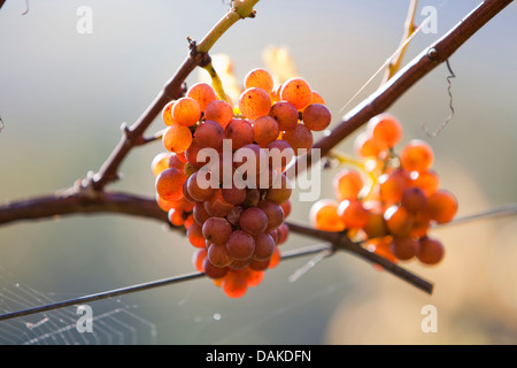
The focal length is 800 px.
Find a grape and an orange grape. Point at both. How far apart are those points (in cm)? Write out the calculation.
Grape: pixel (325, 216), depth ~ 37.3 cm
Orange grape: pixel (416, 155), depth ~ 37.1 cm
Difference across the image ~ 5.0 cm
Depth difference = 37.3 - 37.1 = 0.2 cm
Total distance = sqrt(difference across the image**2 + depth difference**2) = sqrt(5.0**2 + 0.2**2) = 5.0 cm
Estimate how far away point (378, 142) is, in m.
0.38
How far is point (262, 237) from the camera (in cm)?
28.1
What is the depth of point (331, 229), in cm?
37.1
